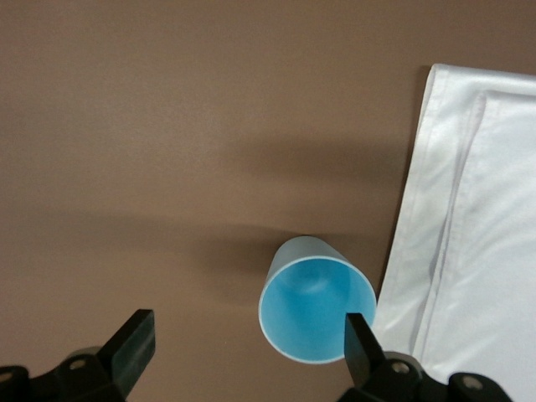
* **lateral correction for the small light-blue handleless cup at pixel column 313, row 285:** right
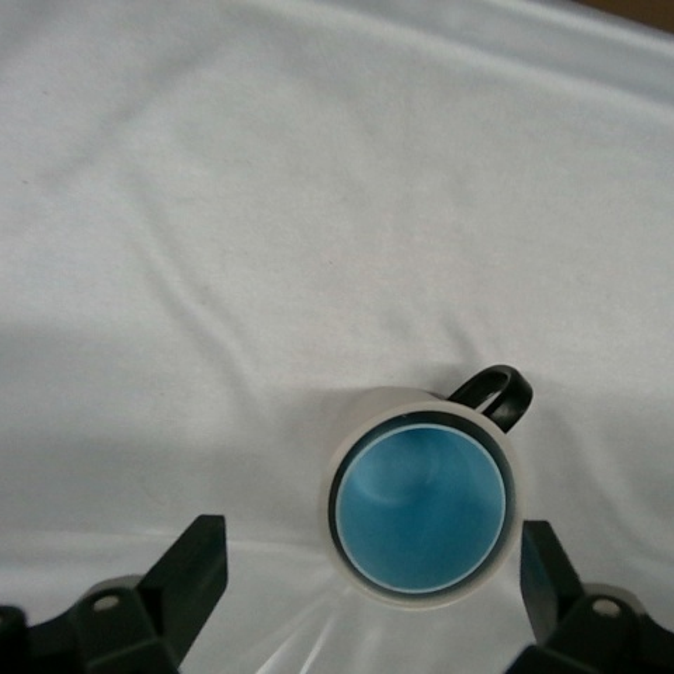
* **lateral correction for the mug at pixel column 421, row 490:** right
